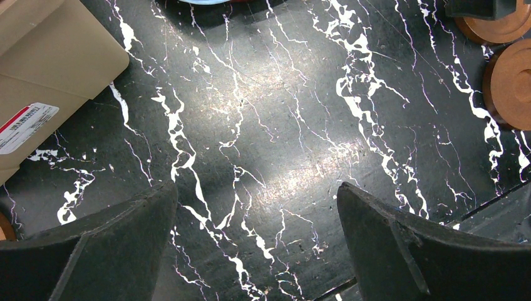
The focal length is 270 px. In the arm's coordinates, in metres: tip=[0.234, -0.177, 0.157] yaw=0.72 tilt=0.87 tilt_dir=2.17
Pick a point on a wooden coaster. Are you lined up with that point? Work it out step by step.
Wooden coaster: at (508, 72)
Where the gripper would land if lowered straight down: (238, 166)
Gap right in the picture: about 0.319 m
Gap up in the picture: about 0.112 m
Picture right, in the arm's axes = (cos(yaw), sin(yaw)) = (cos(0.72), sin(0.72)) = (0.752, 0.659)
Picture up, in the arm's axes = (-sin(yaw), cos(yaw)) = (-0.659, 0.752)
Move = gap right * picture right + gap up * picture up = 0.319 * (0.752, 0.659) + 0.112 * (-0.659, 0.752) = (0.166, 0.294) m
Target = tip + move = (0.234, -0.177) + (0.166, 0.294) = (0.400, 0.117) m
Length of the move = sqrt(0.166^2 + 0.294^2) = 0.338 m
Lined up (within 0.02 m)? 0.338 >= 0.02, so no
